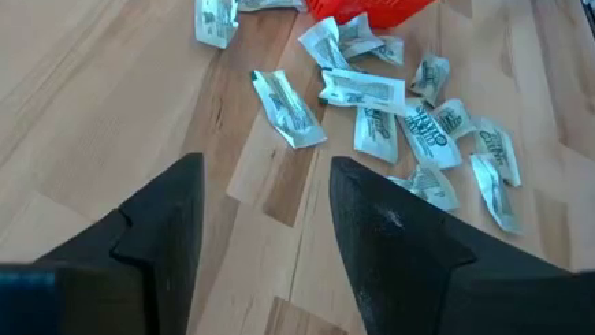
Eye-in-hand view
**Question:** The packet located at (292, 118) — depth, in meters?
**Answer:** That's 0.297 m.

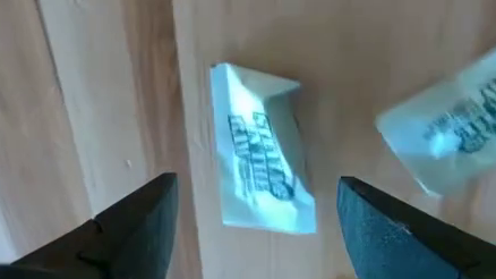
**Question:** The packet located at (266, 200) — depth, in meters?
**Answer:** That's 0.123 m.

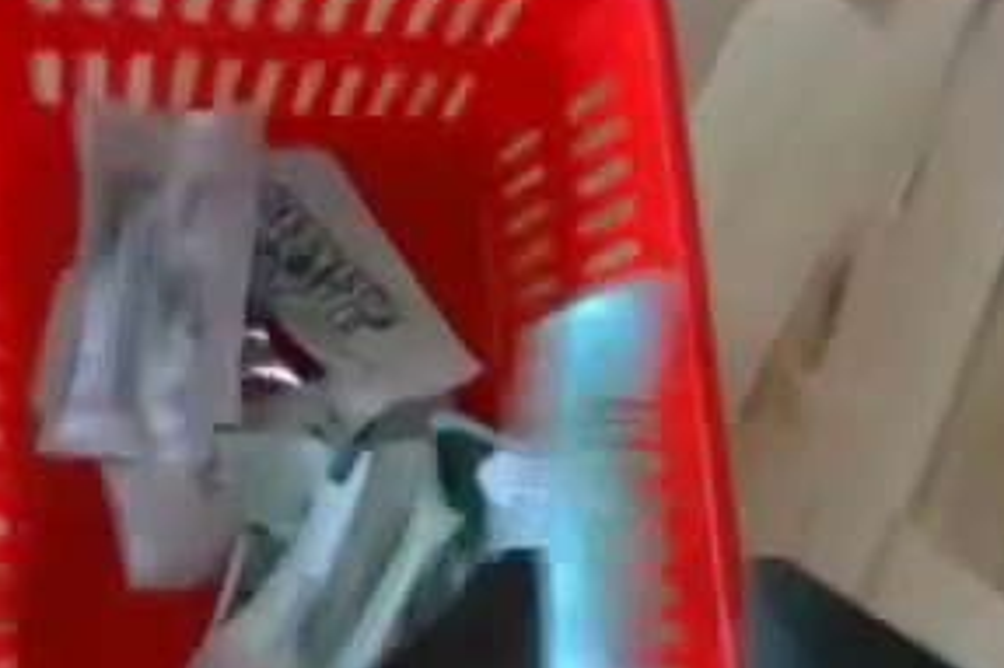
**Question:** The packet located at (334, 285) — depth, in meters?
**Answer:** That's 0.201 m.

